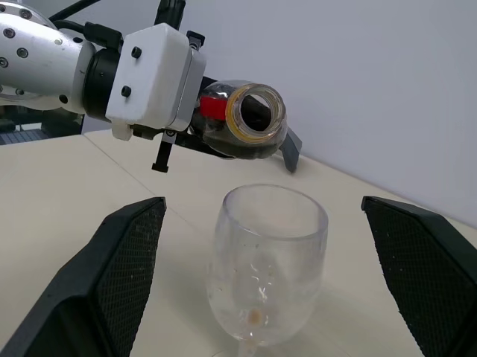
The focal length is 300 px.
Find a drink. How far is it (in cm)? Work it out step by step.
Pixel: (240, 145)
Edge pixels: (233, 157), (248, 81)
Size in pixels = √((248 - 233)² + (157 - 81)²) = 77 px
True size ≈ 4.3 cm
Depth = focal length · true size / size in pixels = 300 · 4.3 / 77 = 16.8 cm
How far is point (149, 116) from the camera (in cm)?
14.8
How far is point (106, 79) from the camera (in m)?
0.183
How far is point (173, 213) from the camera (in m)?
0.438
